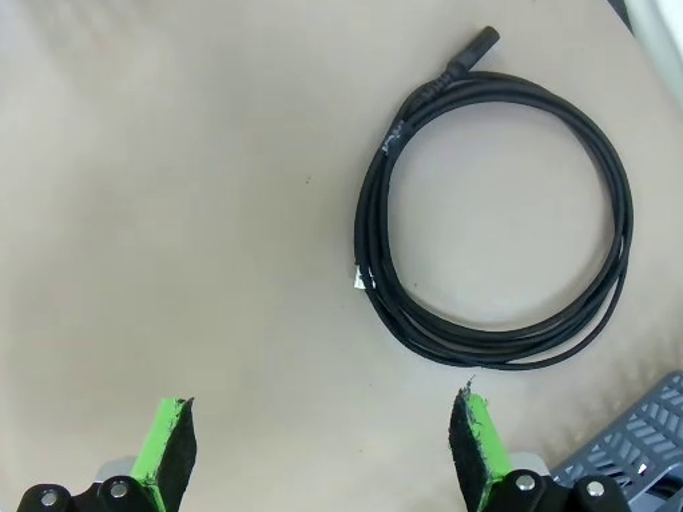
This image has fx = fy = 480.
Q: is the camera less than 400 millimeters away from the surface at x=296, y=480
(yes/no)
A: Yes
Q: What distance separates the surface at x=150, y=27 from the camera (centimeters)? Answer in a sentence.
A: The estimated depth of the surface at x=150, y=27 from the camera is 25.3 centimeters.
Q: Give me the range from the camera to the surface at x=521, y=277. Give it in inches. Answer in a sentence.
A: The depth of the surface at x=521, y=277 is 10.6 inches.
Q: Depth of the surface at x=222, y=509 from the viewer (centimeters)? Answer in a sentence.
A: Looking through the camera, the surface at x=222, y=509 is about 28.7 centimeters away.
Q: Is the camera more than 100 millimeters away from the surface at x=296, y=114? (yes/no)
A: Yes
